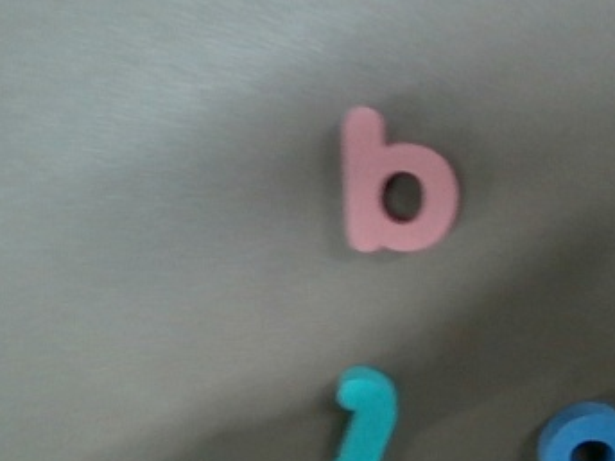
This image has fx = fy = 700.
**How far into the scene is the point at [528, 173], counting from the camera? (Unit: centimeters) Number only.**
16.1

**Using depth, how far is the point at [320, 343] from the point at [61, 382]? (Unit: centimeters) Number only.**
6.4

**If you measured straight from the point at [508, 368] to the point at [122, 409] with a ruler, what would you get? (Unit: centimeters) Number only.**
9.7

**What distance is the point at [61, 382] from the camera at? (Unit: centimeters) Number only.**
17.9

**Judging from the image, how far is the point at [528, 173] from the point at [438, 289]? (Unit: centimeters) Number only.**
3.6

**How far does the camera sit from the point at [122, 409]? (Unit: centimeters) Number only.**
17.9

**Tell me if the point at [438, 289] is nearer to the camera than 24 cm. (Y/N)**
Y

